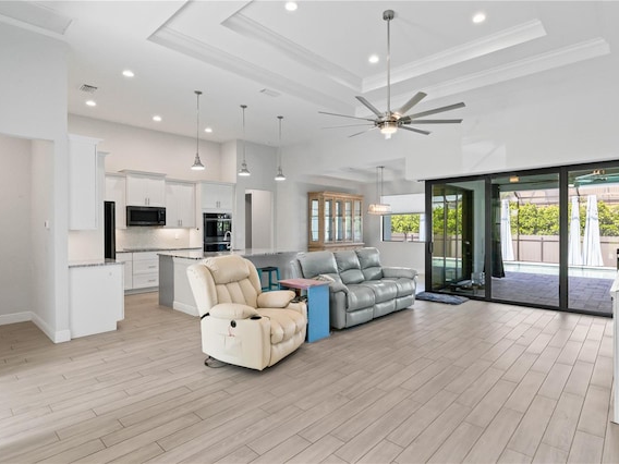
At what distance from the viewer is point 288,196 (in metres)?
9.06

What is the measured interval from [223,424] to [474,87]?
5.06m

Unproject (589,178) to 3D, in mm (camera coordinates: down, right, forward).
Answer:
(-814, 4221, 5146)

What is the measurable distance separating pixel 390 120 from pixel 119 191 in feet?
18.4

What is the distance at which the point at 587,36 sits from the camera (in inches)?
149

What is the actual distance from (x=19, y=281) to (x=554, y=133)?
7.96m

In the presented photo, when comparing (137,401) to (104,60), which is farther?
(104,60)

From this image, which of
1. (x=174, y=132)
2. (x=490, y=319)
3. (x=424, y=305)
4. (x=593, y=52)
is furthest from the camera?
(x=174, y=132)

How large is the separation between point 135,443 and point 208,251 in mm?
6013

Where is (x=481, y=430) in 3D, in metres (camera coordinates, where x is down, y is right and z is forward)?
(1.30, 1.13, 2.26)

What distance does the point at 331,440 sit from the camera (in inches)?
86.5

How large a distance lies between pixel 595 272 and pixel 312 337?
4.50m

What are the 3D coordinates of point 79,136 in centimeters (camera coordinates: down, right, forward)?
(-113, -272, 428)

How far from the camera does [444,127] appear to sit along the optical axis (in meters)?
6.28

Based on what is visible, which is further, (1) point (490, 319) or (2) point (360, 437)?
(1) point (490, 319)

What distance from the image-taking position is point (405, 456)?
6.61 ft

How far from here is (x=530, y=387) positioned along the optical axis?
2.86m

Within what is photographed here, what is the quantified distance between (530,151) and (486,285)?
237 cm

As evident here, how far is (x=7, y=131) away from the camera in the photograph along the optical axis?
376 cm

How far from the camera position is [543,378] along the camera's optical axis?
119 inches

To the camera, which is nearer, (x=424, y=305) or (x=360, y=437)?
(x=360, y=437)

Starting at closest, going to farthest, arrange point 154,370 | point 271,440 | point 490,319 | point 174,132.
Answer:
1. point 271,440
2. point 154,370
3. point 490,319
4. point 174,132

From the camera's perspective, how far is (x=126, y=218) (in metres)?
7.03
